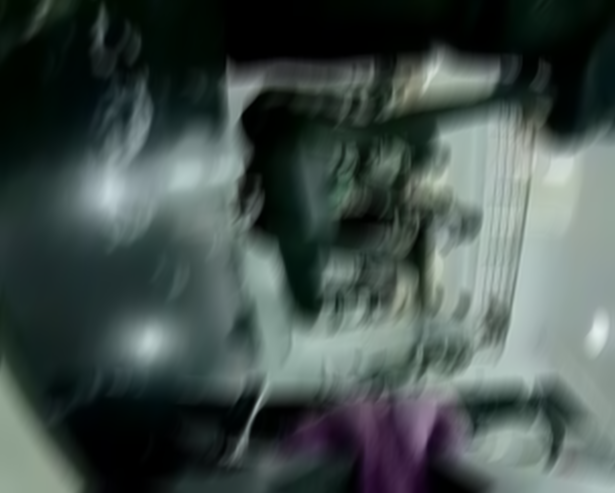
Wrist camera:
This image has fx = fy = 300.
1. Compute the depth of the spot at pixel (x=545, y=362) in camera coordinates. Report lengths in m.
4.78m
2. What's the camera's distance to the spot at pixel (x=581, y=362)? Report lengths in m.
4.16m
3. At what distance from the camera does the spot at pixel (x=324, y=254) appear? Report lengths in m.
0.63m
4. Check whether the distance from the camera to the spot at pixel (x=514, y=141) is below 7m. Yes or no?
yes
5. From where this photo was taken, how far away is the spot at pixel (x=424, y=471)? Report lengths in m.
0.08m
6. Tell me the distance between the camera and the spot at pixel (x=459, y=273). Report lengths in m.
5.42m
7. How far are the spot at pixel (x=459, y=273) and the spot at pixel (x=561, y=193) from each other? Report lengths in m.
2.54m
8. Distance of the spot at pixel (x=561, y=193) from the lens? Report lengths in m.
4.49m
